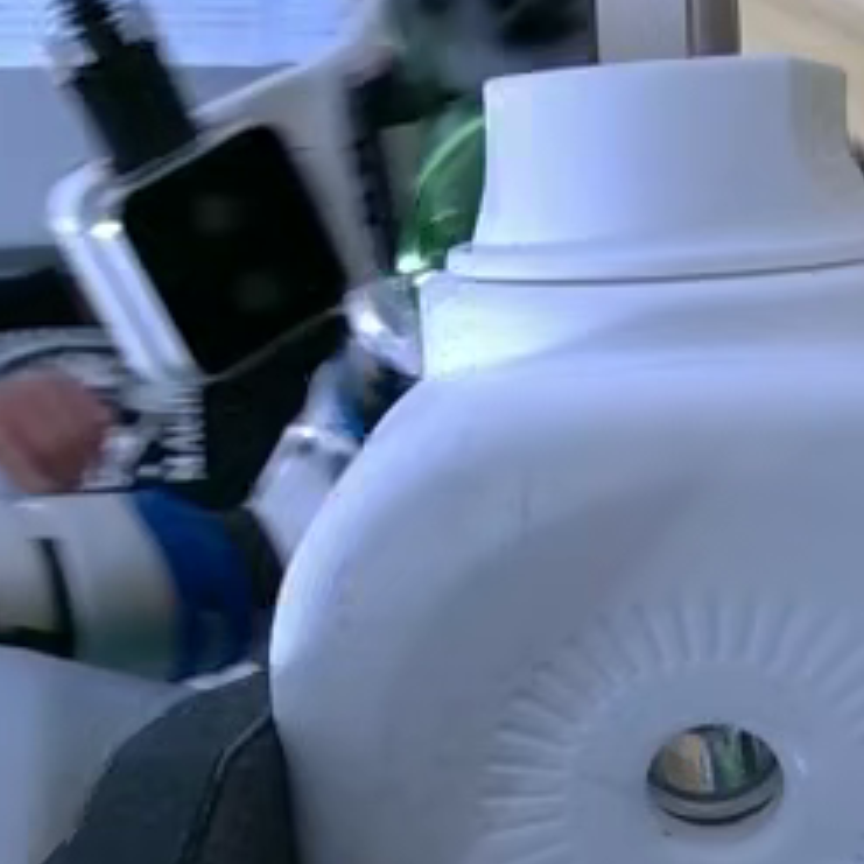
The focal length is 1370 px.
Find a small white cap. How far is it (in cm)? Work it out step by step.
Pixel: (662, 166)
Opposite edges: (673, 59), (691, 275)
Apparent size = √((691 − 673)² + (275 − 59)²) = 217 px
Real size ≈ 1.3 cm
Distance = focal length × real size / apparent size = 1370 × 1.3 / 217 = 8.2 cm
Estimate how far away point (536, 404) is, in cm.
8.1
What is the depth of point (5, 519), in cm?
40.7
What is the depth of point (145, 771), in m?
0.082
